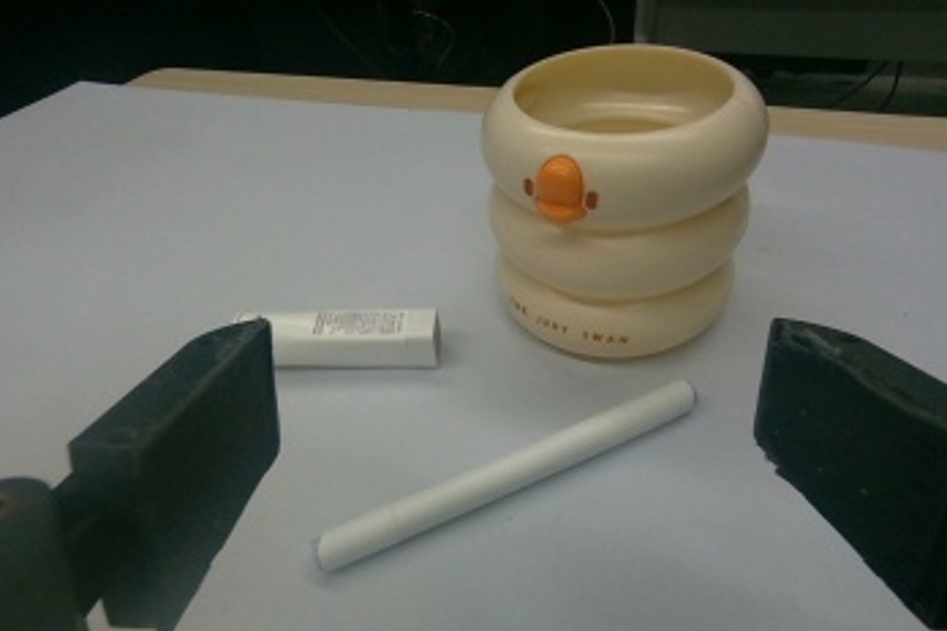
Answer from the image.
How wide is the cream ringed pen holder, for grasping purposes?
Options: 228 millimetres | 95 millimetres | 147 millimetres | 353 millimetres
95 millimetres
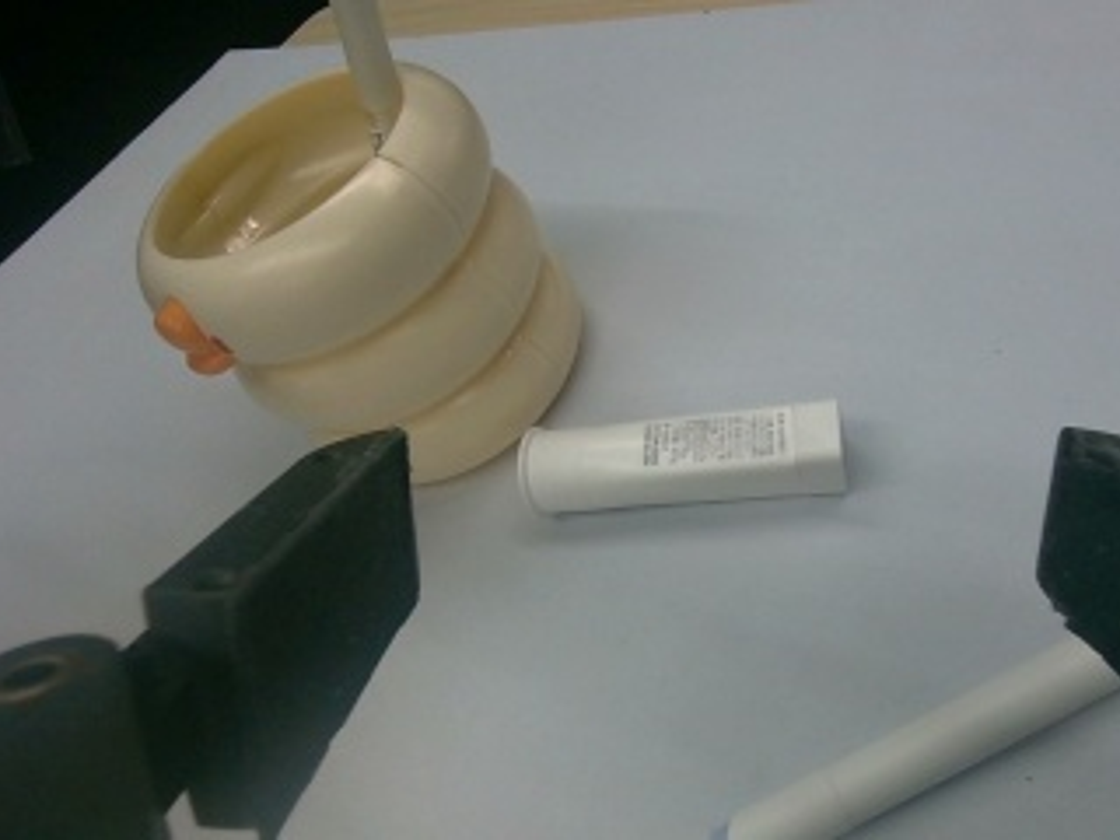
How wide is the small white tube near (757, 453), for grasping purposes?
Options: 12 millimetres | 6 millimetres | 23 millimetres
23 millimetres
